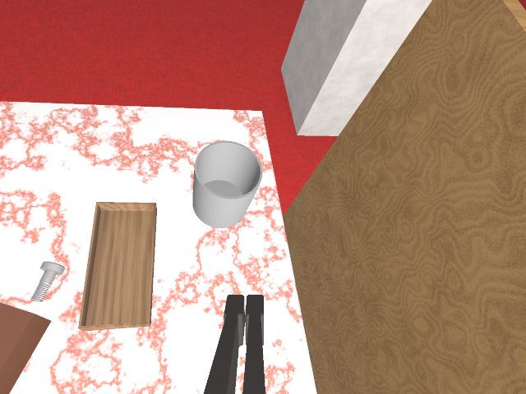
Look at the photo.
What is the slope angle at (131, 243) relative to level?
~0 degrees.
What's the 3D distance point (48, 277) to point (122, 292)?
~6.4 cm.
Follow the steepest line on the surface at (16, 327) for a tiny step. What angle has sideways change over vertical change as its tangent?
~90 degrees.
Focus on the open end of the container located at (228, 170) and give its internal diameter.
~6.1 cm.
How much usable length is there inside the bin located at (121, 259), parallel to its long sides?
~11.5 cm.
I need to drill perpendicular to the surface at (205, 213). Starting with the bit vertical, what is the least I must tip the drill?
~88 degrees.
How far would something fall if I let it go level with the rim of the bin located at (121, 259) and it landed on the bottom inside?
~1.7 cm.
